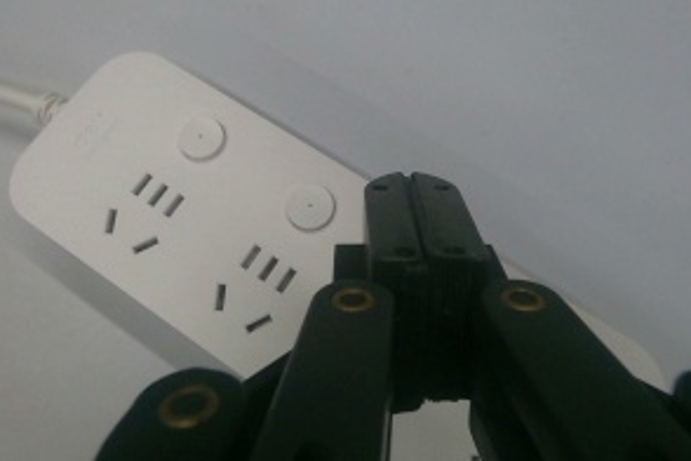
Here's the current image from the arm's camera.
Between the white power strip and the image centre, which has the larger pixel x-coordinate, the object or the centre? the centre
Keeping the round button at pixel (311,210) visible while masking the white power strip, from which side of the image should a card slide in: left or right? left
